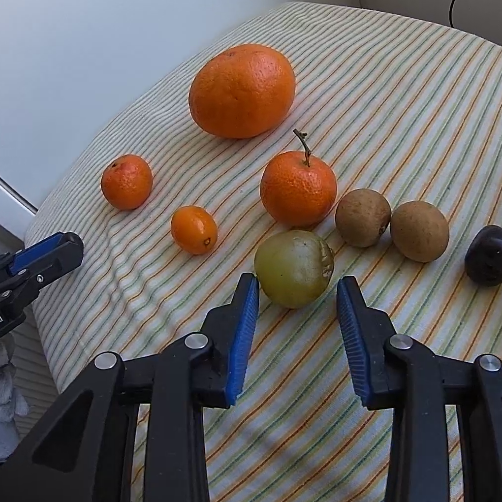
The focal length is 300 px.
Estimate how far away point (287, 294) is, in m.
0.113
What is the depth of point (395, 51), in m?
0.220
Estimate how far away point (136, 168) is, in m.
0.184
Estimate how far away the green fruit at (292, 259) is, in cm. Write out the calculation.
True size ≈ 3.0 cm
Edge pixels: (281, 232), (310, 303)
Size in pixels = √((310 - 281)² + (303 - 232)²) = 77 px
Depth = focal length × true size / size in pixels = 300 × 3.0 / 77 = 11.7 cm
